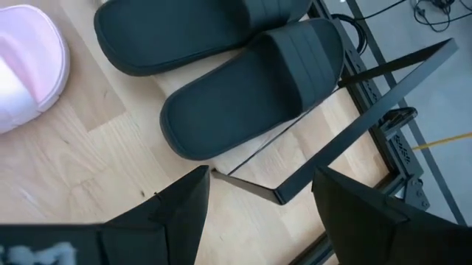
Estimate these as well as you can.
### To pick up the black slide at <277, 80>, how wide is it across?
8.4 centimetres

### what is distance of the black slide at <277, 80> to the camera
24.9 centimetres

